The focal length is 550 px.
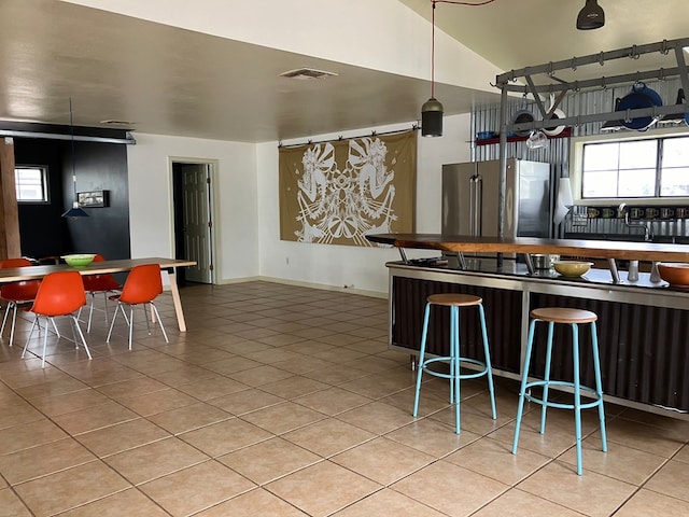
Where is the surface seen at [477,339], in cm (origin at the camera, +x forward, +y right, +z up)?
(400, 97, -59)

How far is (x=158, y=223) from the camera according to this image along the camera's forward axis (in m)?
8.80

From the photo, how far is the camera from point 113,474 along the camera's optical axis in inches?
109

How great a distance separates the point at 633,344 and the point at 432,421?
1.27m

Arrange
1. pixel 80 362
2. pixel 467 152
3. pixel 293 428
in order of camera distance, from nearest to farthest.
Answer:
pixel 293 428
pixel 80 362
pixel 467 152

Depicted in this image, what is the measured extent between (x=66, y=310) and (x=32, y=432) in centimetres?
179

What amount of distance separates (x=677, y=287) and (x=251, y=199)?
26.0 feet

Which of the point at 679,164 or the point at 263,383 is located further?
the point at 679,164

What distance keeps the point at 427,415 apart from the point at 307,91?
3.44 metres

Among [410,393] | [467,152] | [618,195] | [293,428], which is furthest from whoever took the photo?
[467,152]

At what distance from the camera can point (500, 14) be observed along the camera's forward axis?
454cm

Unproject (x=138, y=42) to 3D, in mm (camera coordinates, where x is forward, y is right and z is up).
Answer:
(3875, -1452, 1520)

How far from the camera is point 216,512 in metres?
2.42

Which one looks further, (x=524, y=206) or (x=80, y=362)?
(x=524, y=206)

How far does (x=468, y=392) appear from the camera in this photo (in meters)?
3.98

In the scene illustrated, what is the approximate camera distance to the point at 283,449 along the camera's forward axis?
10.00 feet

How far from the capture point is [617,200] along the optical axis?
18.8 feet

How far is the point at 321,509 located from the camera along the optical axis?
7.98ft

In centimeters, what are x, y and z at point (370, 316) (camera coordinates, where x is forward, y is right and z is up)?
(678, 32, -71)

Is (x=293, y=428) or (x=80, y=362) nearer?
(x=293, y=428)

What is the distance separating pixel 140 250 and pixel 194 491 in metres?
6.65

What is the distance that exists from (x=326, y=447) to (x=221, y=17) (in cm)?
286

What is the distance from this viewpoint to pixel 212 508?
2.45 metres
